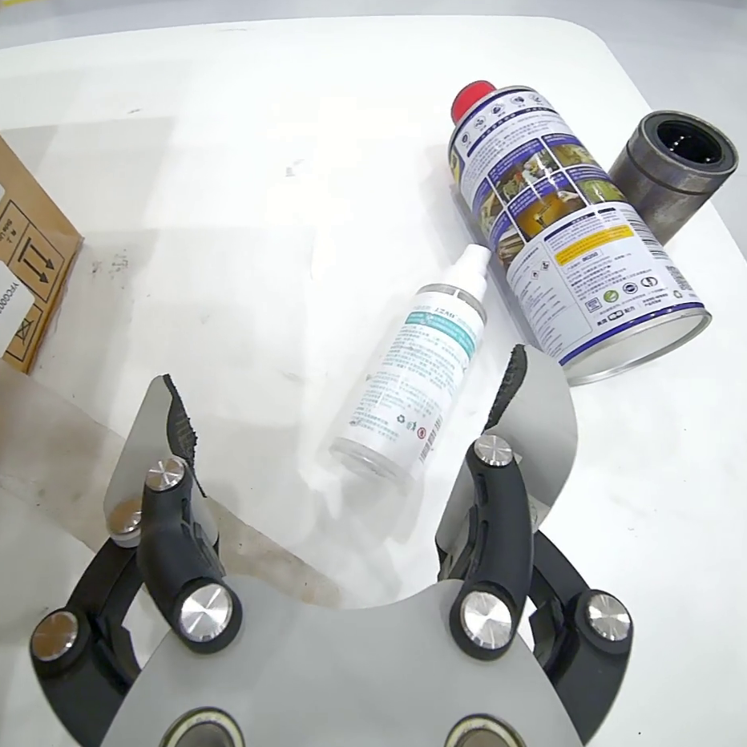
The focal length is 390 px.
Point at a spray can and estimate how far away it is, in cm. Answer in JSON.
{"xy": [601, 294], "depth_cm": 15.3}
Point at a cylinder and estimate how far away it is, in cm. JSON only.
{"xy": [676, 159], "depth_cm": 17.6}
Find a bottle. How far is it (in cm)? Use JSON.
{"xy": [405, 441], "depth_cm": 16.5}
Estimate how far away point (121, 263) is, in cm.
24.0
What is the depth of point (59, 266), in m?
0.228
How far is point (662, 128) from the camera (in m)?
0.194
